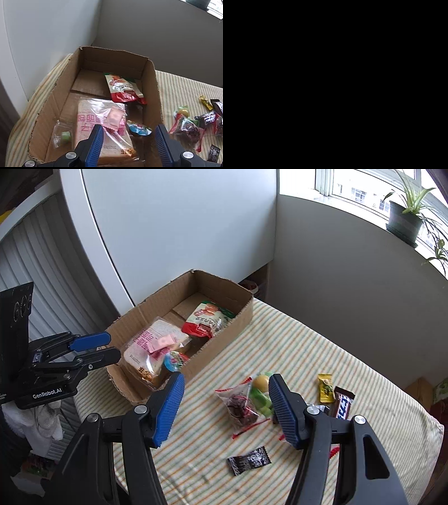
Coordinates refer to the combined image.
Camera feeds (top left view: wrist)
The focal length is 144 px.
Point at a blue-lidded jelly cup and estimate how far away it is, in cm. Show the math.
Position in the image: (139, 128)
Edges: (127, 126), (150, 133)
Size in the image = √((150 - 127)² + (133 - 126)²) = 24 px
Physical size ≈ 3.6 cm
Distance from the camera = focal length × physical size / size in the image = 144 × 3.6 / 24 = 21.6 cm
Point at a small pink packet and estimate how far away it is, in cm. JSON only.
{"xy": [115, 119], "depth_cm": 20.5}
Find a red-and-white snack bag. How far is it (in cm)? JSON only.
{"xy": [124, 87], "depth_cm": 27.2}
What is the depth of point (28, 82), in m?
0.215
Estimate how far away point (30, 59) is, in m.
0.207
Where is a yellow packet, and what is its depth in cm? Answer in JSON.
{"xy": [206, 102], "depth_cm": 34.3}
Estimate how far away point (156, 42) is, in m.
0.768
